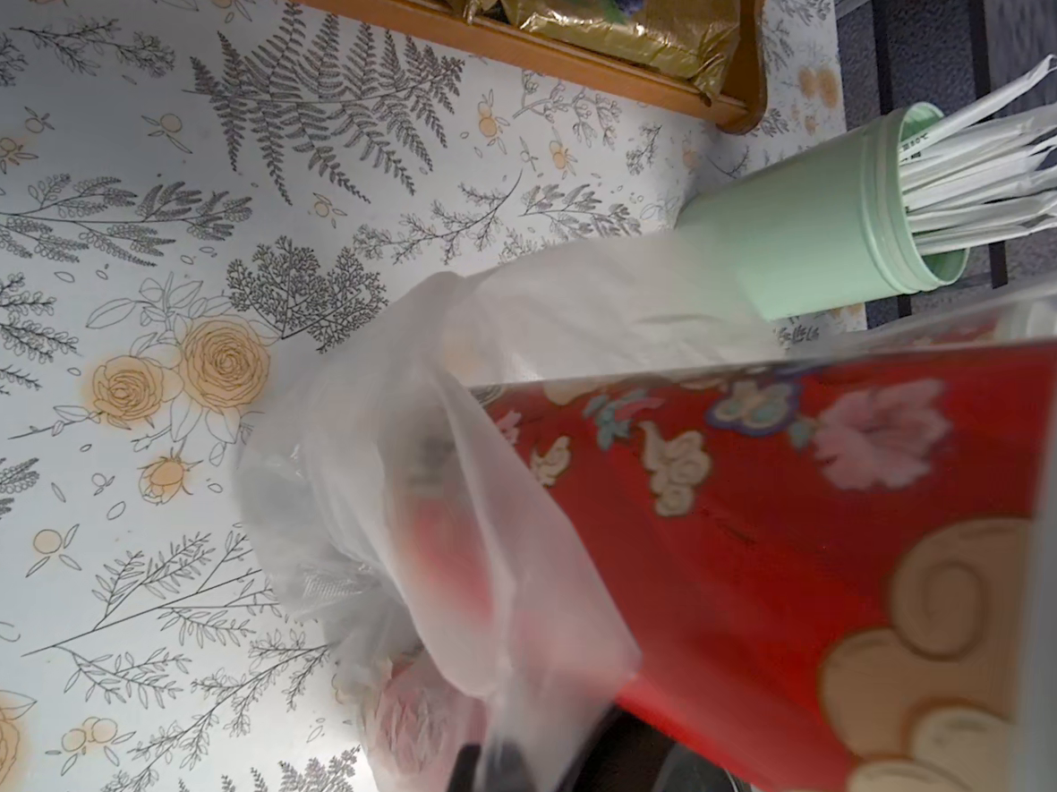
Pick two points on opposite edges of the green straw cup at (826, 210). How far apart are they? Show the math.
Physical span ≈ 10.0 cm
Edge pixels: (801, 153), (865, 300)
Span in the image = √((865 − 801)² + (300 − 153)²) = 160 px
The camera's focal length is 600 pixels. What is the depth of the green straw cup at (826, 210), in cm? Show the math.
Distance = focal length × physical span / span in the image = 600 × 10.0 / 160 = 37.5 cm
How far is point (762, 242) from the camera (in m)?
0.406
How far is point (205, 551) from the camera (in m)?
0.274
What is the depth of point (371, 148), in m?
0.327
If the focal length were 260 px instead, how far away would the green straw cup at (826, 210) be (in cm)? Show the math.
Distance = focal length × physical span / span in the image = 260 × 10.0 / 160 = 16.2 cm
